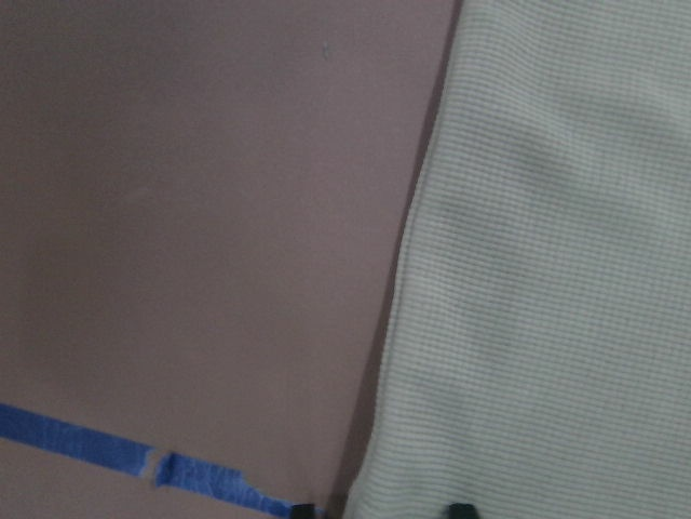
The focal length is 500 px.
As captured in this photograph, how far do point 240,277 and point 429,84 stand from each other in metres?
0.083

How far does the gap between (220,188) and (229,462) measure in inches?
3.28

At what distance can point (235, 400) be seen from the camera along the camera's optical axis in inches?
6.03

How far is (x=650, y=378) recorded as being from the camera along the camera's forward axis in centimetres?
15.4

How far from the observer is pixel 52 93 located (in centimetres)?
15.5

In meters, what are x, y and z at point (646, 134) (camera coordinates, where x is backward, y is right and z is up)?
(-0.155, 0.093, 0.039)

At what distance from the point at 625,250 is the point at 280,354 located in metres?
0.111

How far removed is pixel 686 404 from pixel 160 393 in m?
0.161

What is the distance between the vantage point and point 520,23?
0.155 meters

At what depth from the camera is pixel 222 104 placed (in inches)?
6.12

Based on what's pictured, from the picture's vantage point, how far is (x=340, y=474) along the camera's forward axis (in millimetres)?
153

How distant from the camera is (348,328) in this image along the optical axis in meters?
0.154

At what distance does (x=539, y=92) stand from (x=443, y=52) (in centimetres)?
3.2

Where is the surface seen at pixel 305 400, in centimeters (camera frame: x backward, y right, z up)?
(-15.3, -1.3, -4.2)

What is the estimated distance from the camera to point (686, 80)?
0.510ft

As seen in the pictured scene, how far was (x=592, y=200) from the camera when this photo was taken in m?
0.154

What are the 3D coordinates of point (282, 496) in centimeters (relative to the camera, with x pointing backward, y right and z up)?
(-15.2, -1.9, -7.1)
